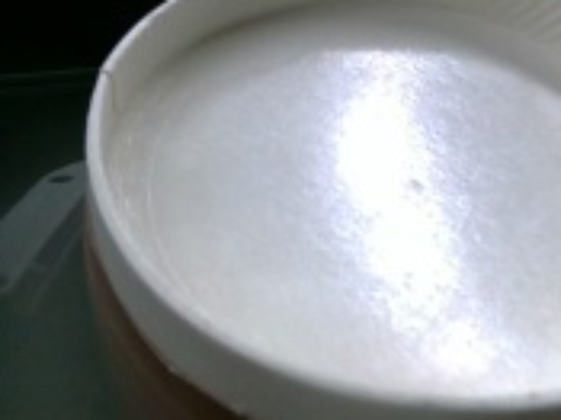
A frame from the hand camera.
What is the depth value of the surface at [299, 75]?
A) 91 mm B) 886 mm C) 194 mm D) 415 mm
A)
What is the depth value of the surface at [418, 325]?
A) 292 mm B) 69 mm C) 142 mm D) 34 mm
B)
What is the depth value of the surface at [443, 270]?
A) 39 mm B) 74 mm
B)
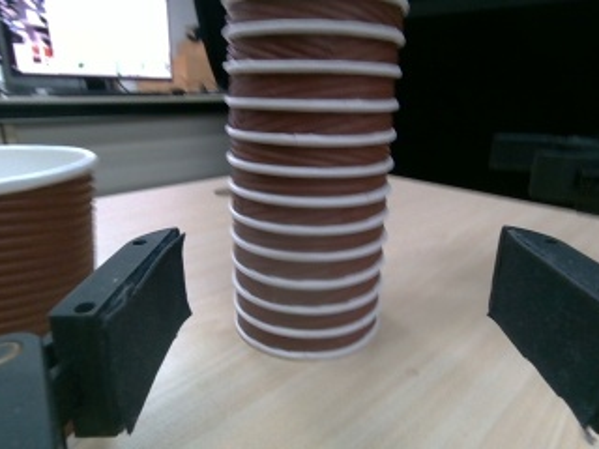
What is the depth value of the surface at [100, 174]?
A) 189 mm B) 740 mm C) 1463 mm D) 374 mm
C)
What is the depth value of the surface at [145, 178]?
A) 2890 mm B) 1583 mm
B)
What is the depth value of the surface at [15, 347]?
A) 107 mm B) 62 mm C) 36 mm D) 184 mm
B)
